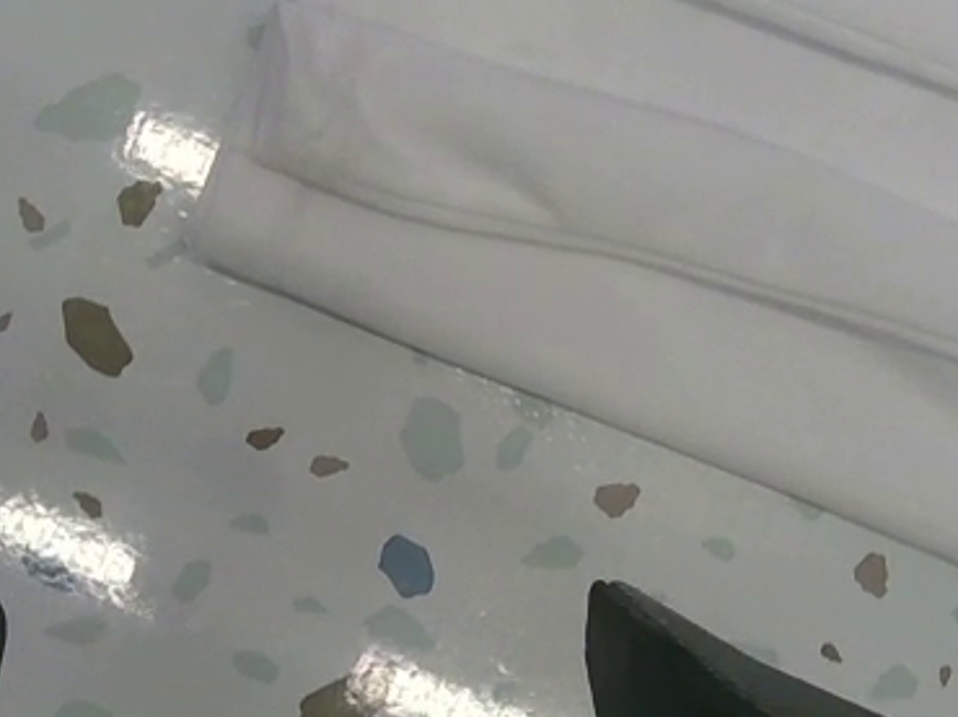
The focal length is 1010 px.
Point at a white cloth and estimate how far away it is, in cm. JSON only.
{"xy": [464, 234], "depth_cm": 23.8}
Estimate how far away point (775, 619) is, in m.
0.246
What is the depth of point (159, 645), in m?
0.244
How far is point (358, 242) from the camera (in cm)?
23.7
